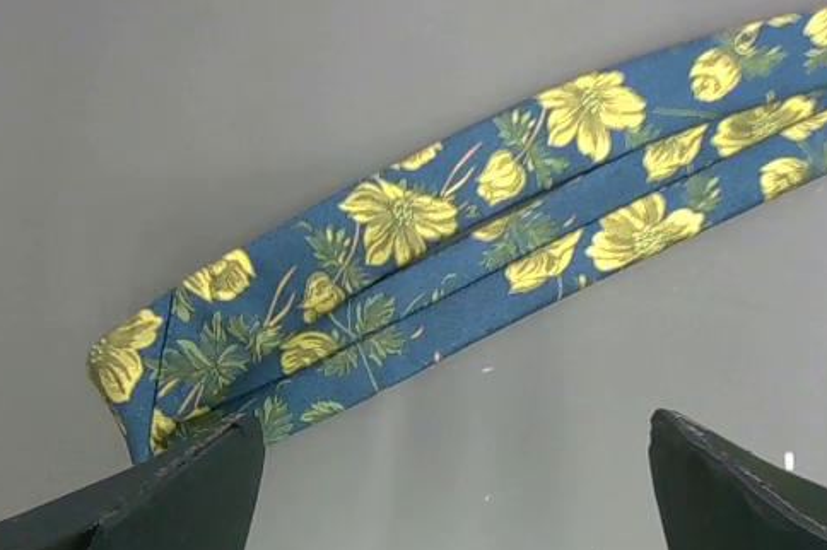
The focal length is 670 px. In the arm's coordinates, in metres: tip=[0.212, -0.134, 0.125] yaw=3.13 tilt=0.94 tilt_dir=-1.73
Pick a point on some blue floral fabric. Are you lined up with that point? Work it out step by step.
Blue floral fabric: at (643, 152)
Going straight down, the gripper lands at: (399, 408)
Gap right in the picture: about 0.100 m
Gap up in the picture: about 0.105 m
Picture right, in the arm's axes = (cos(yaw), sin(yaw)) = (cos(3.13), sin(3.13)) = (-1.000, 0.012)
Picture up, in the arm's axes = (-sin(yaw), cos(yaw)) = (-0.012, -1.000)
Move = gap right * picture right + gap up * picture up = 0.100 * (-1.000, 0.012) + 0.105 * (-0.012, -1.000) = (-0.101, -0.104) m
Goal = tip + move = (0.212, -0.134) + (-0.101, -0.104) = (0.111, -0.238) m
Length of the move = sqrt((-0.101)^2 + (-0.104)^2) = 0.145 m
Lined up (within 0.02 m)? 0.145 >= 0.02, so no
